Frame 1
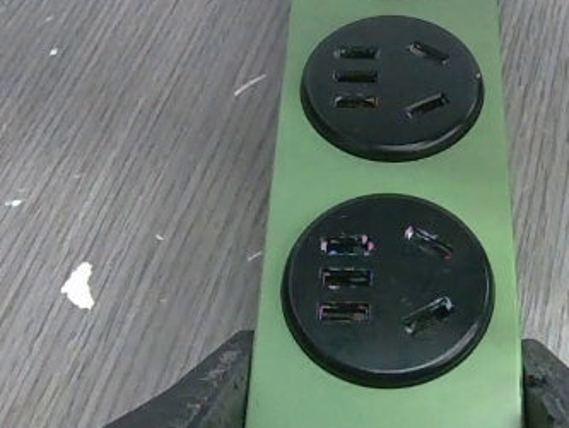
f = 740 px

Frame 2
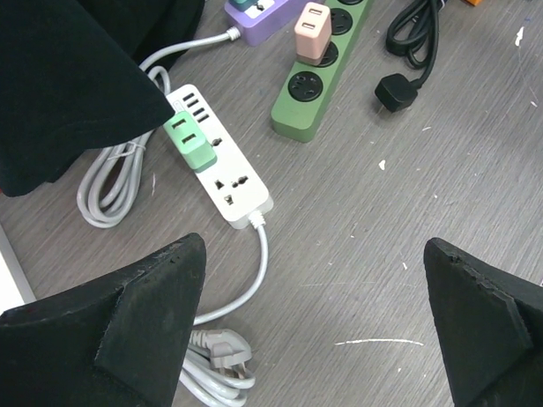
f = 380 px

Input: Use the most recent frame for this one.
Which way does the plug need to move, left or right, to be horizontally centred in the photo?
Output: Left.
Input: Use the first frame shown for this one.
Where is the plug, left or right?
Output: Right.
